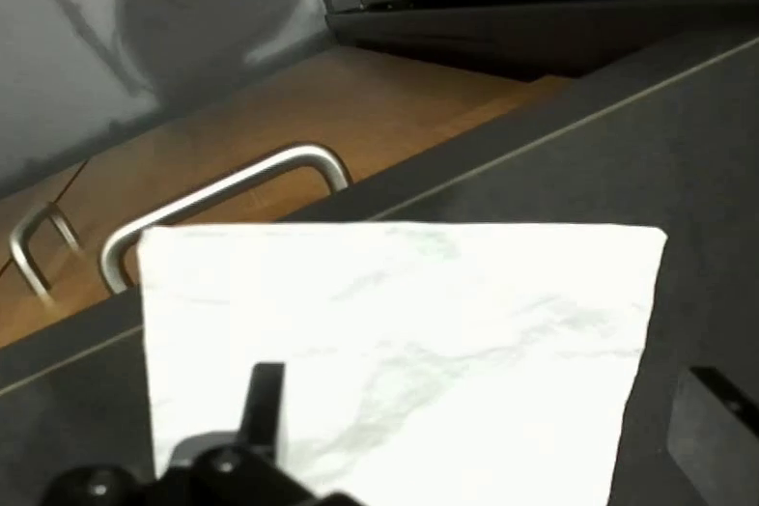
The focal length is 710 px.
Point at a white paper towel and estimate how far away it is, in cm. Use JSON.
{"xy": [454, 333], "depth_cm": 20.2}
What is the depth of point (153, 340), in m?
0.189
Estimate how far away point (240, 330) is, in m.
0.192
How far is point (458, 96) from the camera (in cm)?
41.2
